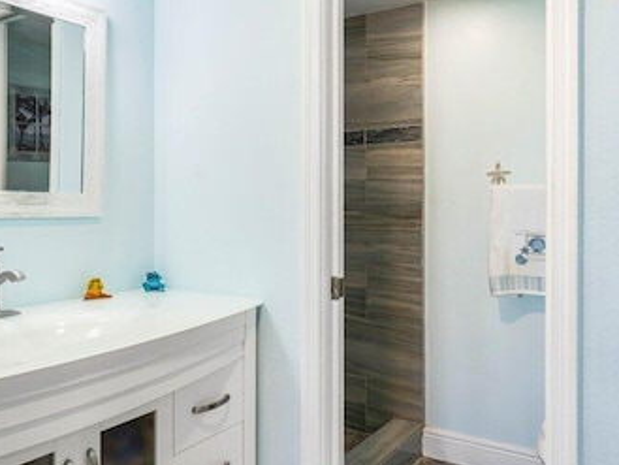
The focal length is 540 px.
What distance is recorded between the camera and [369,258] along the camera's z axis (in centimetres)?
281

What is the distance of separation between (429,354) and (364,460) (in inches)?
22.5

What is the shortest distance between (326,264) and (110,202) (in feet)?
2.62

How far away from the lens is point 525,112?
229cm

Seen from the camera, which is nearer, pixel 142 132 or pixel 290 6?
pixel 290 6

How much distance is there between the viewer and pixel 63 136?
1.72 metres

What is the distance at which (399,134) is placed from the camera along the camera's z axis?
2.63 metres

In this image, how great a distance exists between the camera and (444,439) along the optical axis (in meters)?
2.58

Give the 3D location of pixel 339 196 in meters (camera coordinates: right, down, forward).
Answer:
(0.09, -0.11, 1.64)

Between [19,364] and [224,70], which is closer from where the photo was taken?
[19,364]

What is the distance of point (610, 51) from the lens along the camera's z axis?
1.17 metres

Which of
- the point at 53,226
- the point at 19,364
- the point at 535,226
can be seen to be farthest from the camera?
the point at 535,226

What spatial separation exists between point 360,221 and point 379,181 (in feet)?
0.78

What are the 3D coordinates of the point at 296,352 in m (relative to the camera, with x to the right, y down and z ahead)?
(-0.04, 0.36, 1.67)

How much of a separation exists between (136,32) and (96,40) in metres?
0.18

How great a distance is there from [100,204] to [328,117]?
82cm

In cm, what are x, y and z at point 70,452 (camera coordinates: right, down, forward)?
(-51, 47, 120)

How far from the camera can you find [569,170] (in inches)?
47.7

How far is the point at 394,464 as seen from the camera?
2514 millimetres

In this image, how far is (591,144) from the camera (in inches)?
47.3

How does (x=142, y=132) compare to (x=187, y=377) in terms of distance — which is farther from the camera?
(x=142, y=132)

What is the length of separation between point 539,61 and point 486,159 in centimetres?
47

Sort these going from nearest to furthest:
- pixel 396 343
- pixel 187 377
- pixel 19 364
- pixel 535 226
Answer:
pixel 19 364 < pixel 187 377 < pixel 535 226 < pixel 396 343
